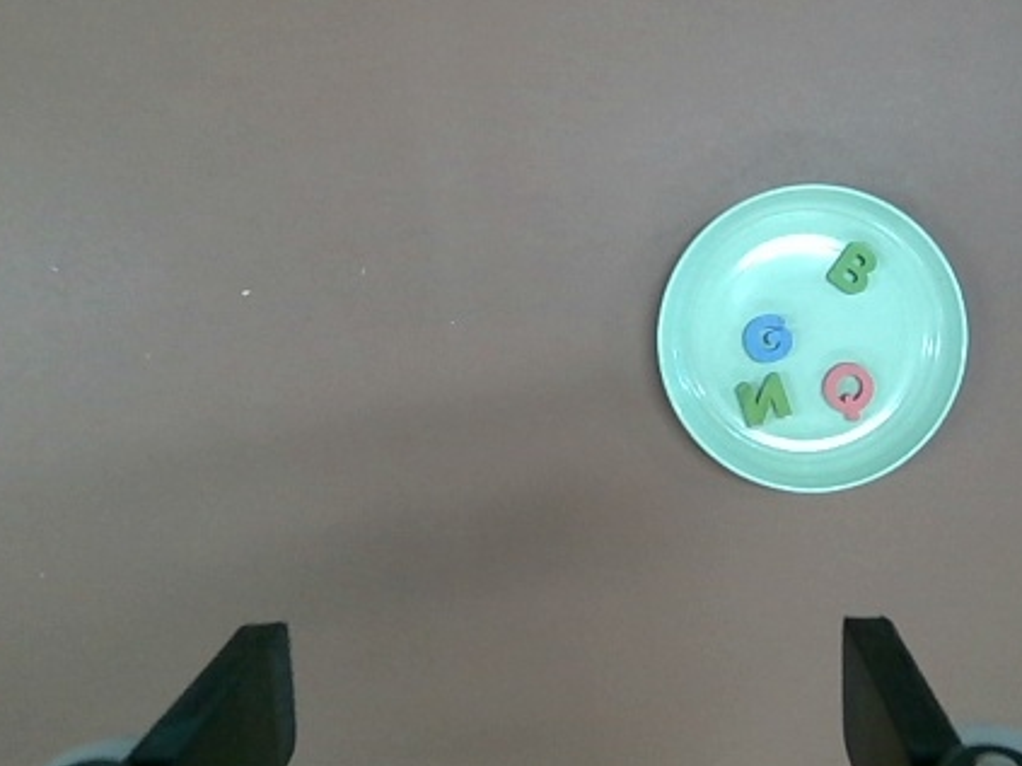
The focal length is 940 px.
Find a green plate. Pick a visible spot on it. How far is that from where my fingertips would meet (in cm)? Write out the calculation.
Where the fingertips would meet: at (567, 636), depth: about 16.4 cm
Green plate: at (813, 315), depth: about 61.8 cm
Ahead = object depth - fingertip depth = 61.8 - 16.4 = 45.4 cm
Right of the fingertips: about 13.2 cm
Down from the fingertips: about -4.7 cm
Distance = sqrt(ahead^2 + right^2 + down^2) = sqrt(45.4^2 + 13.2^2 + (-4.7)^2) = 47.5 cm
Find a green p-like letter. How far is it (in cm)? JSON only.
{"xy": [851, 269], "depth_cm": 61.3}
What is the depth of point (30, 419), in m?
0.642
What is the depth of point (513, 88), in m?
0.622
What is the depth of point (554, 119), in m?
0.622
